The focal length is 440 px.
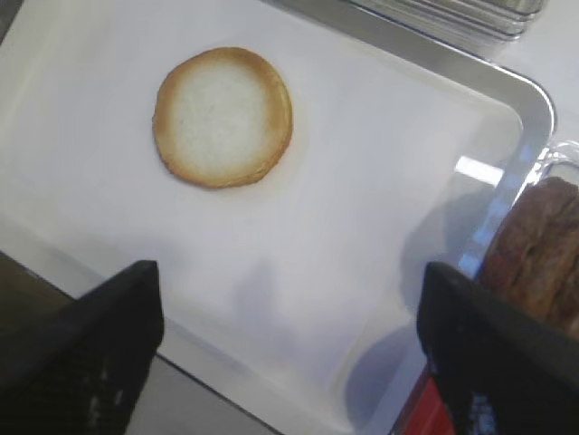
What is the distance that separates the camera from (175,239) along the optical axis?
0.313 metres

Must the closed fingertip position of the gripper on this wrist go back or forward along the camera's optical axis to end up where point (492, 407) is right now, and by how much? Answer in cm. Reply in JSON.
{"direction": "back", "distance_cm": 3.9}

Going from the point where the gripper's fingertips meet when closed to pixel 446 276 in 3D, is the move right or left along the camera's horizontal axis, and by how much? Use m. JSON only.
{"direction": "right", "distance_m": 0.038}

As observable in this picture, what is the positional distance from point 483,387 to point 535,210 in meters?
0.140

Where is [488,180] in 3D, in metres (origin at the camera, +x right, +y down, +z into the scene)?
(0.123, -0.014, 0.278)

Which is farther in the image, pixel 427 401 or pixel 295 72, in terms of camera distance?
pixel 295 72

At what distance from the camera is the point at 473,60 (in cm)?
26.3

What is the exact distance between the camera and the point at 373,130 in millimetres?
293

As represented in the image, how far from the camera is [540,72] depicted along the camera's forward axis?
27.7 centimetres

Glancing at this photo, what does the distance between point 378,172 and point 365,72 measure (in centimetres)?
6.8

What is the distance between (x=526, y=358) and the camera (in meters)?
0.072

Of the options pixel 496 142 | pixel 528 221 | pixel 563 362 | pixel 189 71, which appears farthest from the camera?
pixel 189 71

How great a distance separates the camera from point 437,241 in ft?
0.923

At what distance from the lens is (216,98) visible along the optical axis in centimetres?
29.6

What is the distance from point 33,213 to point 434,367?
324 millimetres

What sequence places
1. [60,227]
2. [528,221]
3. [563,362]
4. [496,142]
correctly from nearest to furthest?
[563,362] → [528,221] → [496,142] → [60,227]

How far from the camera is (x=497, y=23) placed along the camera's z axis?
0.793 feet

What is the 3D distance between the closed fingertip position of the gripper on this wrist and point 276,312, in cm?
18.2

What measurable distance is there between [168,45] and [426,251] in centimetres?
23.2

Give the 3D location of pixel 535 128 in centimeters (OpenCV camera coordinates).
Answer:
(14.4, -4.5, 26.5)

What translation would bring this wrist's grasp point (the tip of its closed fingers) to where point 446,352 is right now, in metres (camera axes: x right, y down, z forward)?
(0.037, 0.010, -0.018)

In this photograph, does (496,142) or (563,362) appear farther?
(496,142)

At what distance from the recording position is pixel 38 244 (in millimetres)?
332

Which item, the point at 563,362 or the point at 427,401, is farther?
the point at 427,401

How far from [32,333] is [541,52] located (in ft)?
1.004

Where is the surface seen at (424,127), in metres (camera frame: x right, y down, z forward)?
(0.086, -0.049, 0.287)

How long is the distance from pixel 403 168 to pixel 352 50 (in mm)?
87
